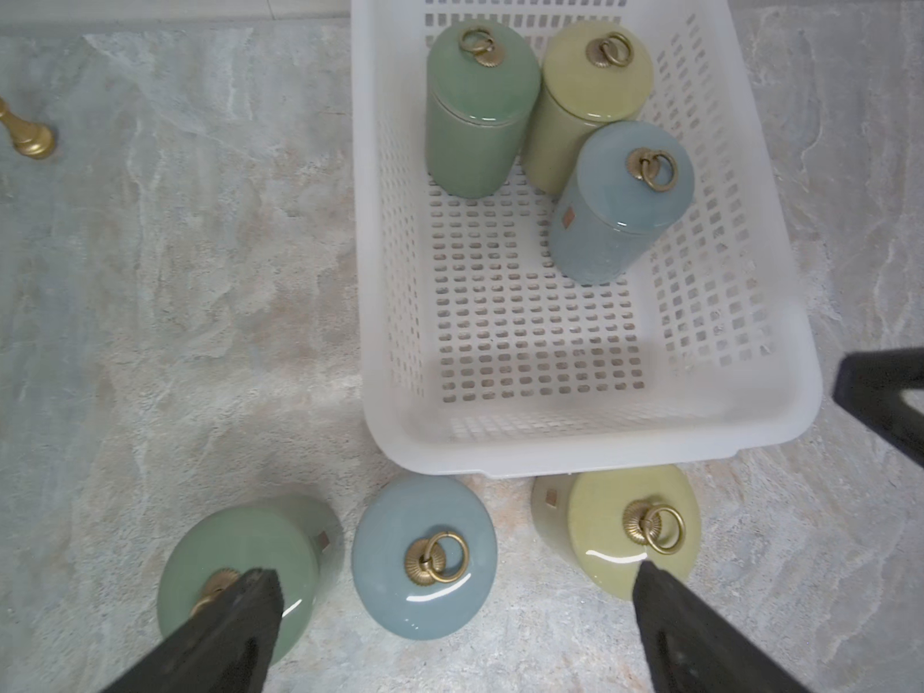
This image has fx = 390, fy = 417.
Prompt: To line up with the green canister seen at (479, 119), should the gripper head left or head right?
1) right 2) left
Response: 1)

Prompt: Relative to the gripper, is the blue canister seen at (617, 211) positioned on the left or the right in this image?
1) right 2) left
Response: 1)

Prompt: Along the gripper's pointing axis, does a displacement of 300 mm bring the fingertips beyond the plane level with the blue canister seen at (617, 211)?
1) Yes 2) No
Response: 1)

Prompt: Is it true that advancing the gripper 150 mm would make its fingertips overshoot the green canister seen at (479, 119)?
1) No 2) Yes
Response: 1)

